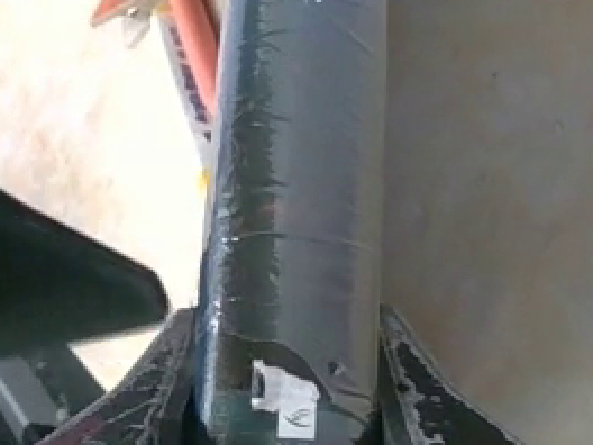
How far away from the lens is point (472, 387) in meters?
0.211

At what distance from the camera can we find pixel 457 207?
0.227 metres

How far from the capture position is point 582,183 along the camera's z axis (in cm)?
19.7

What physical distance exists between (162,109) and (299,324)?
27.5 centimetres

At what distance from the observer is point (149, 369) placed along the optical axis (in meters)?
0.115

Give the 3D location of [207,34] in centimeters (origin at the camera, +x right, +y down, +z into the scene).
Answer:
(-3.1, -6.6, 34.2)

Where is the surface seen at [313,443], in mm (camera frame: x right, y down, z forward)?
(2, 23, 103)

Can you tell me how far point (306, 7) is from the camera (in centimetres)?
12.3

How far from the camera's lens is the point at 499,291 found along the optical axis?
0.211 metres

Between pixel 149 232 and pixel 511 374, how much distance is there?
188 mm

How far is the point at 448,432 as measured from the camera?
0.095 meters

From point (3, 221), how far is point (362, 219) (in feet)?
0.446

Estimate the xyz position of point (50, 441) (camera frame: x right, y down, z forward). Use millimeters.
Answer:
(-24, 21, 95)

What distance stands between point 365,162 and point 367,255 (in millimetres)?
11

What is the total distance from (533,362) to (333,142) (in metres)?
0.102

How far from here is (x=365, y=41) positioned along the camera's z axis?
0.122 m

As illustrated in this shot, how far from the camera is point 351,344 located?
108mm
